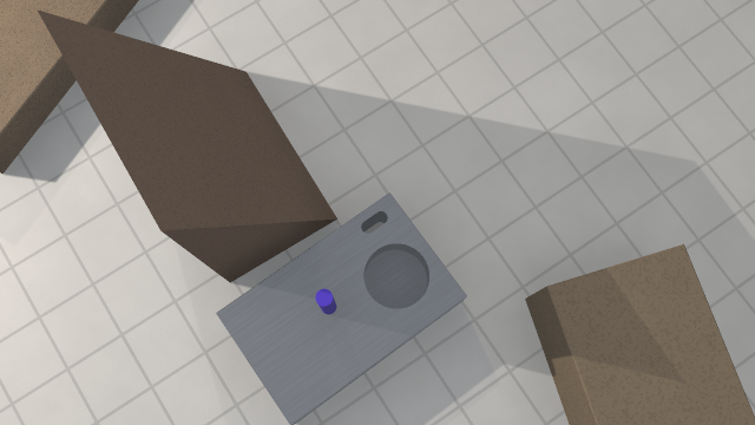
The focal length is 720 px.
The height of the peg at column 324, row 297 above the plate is 5 centimetres.
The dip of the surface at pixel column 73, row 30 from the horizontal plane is 63°.
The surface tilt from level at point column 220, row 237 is 90°.
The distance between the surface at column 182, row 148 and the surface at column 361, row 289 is 14 centimetres.
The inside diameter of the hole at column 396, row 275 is 4 centimetres.
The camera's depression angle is 76°.
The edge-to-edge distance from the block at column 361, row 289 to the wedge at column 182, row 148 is 1 centimetre.
